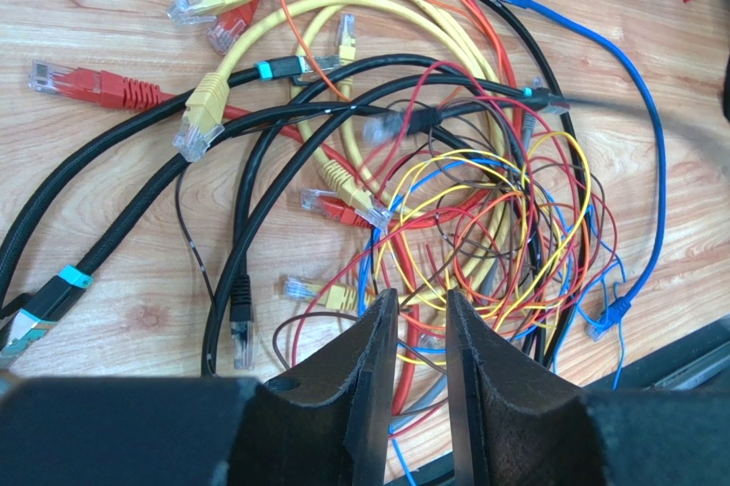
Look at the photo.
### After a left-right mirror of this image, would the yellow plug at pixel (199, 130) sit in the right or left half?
right

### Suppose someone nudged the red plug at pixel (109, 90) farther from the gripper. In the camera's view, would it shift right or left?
left

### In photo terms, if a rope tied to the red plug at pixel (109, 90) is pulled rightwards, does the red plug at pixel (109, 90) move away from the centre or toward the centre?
toward the centre

